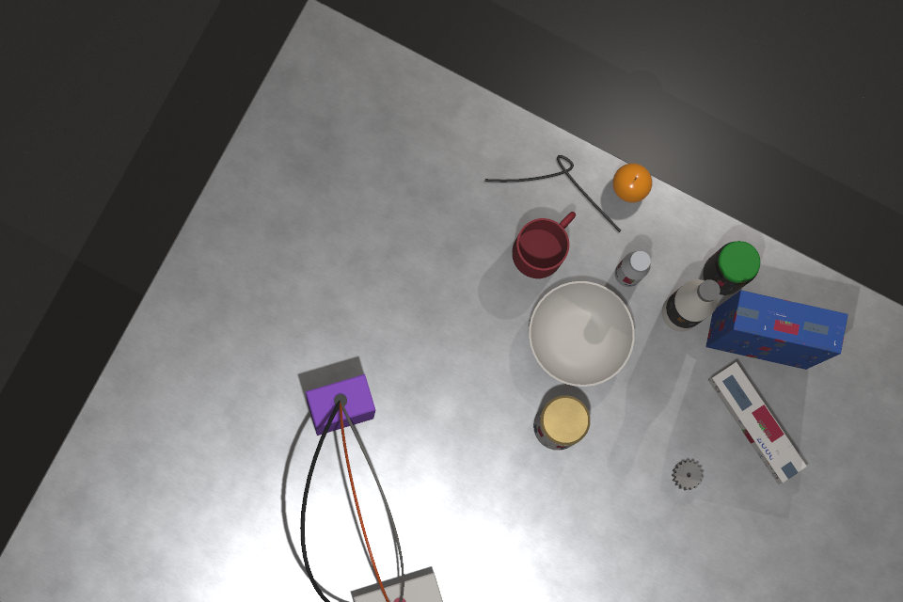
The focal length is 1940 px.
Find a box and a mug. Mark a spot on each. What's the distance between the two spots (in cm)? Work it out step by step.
Box: pixel (757, 423), depth ≈ 294.9 cm
Mug: pixel (542, 246), depth ≈ 299.9 cm
Offset in the image plane ≈ 42.2 cm
Depth offset = 299.9 − 294.9 = 5.0 cm
Straight-line distance = √(offset in the image plane² + depth offset²) = √(42.2² + 5.0²) = 42.5 cm
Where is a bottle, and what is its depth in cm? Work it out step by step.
Pixel: (690, 304)
Edge pixels: (679, 289), (704, 318)
Span in pixels = √((704 − 679)² + (318 − 289)²) = 38 px
Real span ≈ 5.6 cm
Depth = focal length × real span / span in pixels = 1940 × 5.6 / 38 = 285.9 cm
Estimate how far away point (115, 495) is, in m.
2.91
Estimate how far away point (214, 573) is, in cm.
290.1
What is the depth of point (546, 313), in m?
2.97
